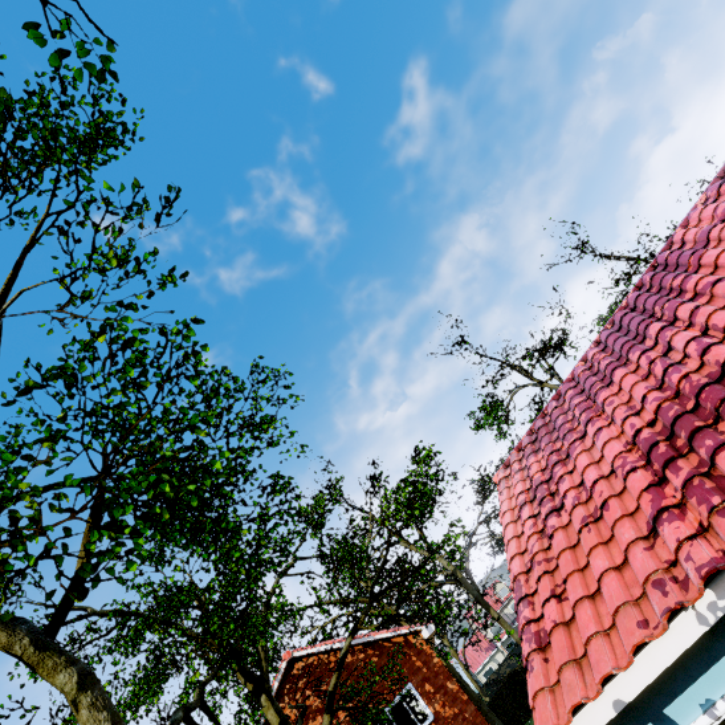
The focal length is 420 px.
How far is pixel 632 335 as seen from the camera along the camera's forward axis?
335 inches

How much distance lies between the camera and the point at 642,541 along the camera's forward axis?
548 centimetres

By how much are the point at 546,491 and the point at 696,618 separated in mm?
3812

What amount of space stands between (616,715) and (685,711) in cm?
78

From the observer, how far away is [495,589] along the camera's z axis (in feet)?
242

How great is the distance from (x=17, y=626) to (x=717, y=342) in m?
10.8

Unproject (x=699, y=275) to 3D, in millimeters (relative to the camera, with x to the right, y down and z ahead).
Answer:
(5836, -1538, 7327)

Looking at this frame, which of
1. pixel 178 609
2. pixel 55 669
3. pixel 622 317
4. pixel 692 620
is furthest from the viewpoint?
pixel 178 609

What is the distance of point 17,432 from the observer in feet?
16.3

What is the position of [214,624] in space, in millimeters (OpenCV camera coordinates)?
(-4079, 7157, 12040)

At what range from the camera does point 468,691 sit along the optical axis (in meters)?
29.9

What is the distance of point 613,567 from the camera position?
571cm

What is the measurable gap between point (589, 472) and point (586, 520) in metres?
0.89

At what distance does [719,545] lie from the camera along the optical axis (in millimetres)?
4556

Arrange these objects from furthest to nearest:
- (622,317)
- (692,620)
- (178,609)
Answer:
(178,609) → (622,317) → (692,620)

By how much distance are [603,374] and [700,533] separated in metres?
4.45

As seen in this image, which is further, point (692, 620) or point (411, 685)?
point (411, 685)

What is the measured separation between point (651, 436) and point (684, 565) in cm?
202

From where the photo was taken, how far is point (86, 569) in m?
4.47

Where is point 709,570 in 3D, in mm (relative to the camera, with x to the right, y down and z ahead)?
(3465, 2061, 4388)

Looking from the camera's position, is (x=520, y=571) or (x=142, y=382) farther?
(x=520, y=571)

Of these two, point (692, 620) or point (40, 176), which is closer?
point (692, 620)

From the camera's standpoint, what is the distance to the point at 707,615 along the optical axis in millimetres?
4467
